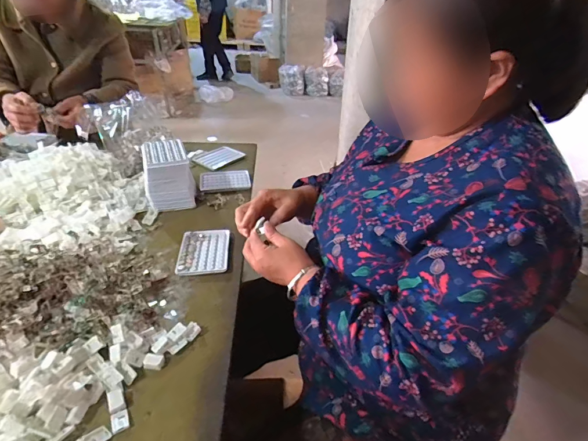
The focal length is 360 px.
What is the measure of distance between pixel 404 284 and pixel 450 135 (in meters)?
0.255

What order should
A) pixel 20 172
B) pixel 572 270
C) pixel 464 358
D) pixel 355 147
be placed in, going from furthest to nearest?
pixel 20 172
pixel 355 147
pixel 572 270
pixel 464 358

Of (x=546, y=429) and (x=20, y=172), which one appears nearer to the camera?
(x=20, y=172)

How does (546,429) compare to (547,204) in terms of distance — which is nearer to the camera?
(547,204)

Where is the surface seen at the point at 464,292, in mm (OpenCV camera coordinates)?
(202, 85, 409)

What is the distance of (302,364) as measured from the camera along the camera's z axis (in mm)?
698

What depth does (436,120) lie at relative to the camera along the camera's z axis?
0.567 meters

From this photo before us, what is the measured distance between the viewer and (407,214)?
1.614 feet

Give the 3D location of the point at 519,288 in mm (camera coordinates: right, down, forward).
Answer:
(266, 80, 403)

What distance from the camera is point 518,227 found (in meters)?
0.399

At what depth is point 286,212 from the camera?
0.672 metres

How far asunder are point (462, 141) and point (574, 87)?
6.93 inches

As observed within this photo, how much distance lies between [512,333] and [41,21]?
145.8 centimetres

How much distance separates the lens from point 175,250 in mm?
775

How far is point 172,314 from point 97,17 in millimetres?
1074

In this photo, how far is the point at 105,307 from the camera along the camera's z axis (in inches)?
23.81

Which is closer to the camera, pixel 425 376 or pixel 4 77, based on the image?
pixel 425 376

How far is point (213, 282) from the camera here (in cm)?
69.1

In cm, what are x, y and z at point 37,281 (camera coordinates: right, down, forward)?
(-39.1, 9.4, 59.1)

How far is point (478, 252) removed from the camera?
1.331 feet

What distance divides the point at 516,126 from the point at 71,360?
68.9 centimetres

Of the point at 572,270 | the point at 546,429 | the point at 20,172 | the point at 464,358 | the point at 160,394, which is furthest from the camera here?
the point at 546,429

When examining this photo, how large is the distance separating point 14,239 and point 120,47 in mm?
845
